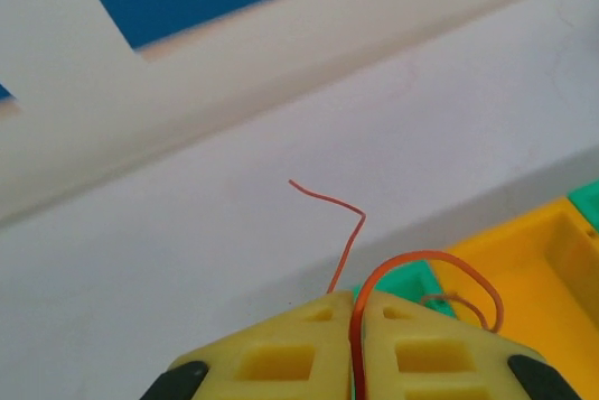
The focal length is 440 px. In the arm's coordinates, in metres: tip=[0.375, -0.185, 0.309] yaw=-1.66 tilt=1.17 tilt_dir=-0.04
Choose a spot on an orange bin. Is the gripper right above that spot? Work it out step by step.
Orange bin: pixel (529, 273)
Spot straight below the gripper: below the image
Error right in the image ≈ 0.116 m
Error up in the image ≈ 0.131 m
Image right, in the arm's axes = (cos(yaw), sin(yaw)) = (cos(-1.66), sin(-1.66)) = (-0.089, -0.996)
Image up, in the arm's axes = (-sin(yaw), cos(yaw)) = (0.996, -0.089)
Move = error right × image right + error up × image up = 0.116 × (-0.089, -0.996) + 0.131 × (0.996, -0.089) = (0.120, -0.127) m
New position = tip + move = (0.375, -0.185) + (0.120, -0.127) = (0.495, -0.312) m
Length of the move = √(0.120² + (-0.127)²) = 0.175 m
Lined up (within 0.02 m)? 0.175 ≥ 0.02, so no
